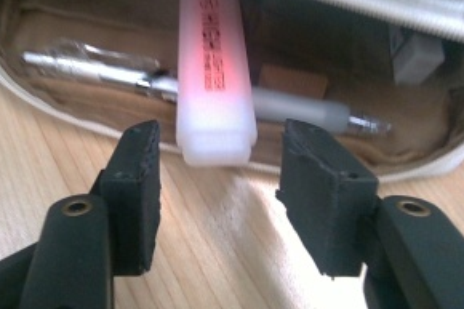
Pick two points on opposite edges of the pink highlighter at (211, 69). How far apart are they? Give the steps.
Actual span ≈ 2.5 cm
Edge pixels: (178, 69), (248, 69)
Span in pixels = 248 − 178 = 70 px
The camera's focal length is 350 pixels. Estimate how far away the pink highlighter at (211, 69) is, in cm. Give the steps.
Distance from the camera = focal length × actual span ÷ span in pixels = 350 × 2.5 ÷ 70 = 12.5 cm
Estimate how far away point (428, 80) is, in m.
0.139
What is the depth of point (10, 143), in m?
0.149
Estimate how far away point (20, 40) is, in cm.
15.9
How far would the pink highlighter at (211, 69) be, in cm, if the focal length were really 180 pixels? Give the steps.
Distance from the camera = focal length × actual span ÷ span in pixels = 180 × 2.5 ÷ 70 = 6.4 cm
